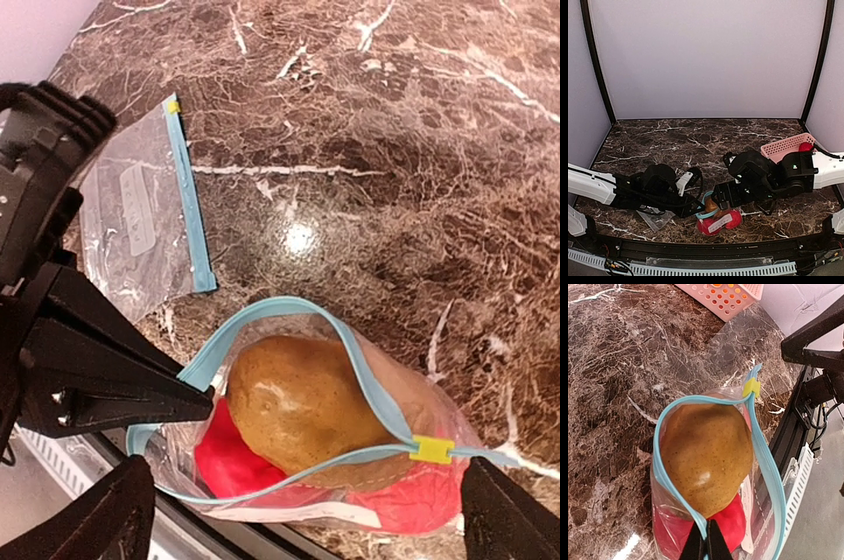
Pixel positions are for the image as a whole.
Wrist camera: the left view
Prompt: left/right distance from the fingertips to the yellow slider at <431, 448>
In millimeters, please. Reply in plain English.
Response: Taken left-right from the claw, the yellow slider at <431, 448> is located 45 millimeters to the right.

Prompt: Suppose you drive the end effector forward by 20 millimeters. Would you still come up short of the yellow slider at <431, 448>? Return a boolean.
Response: True

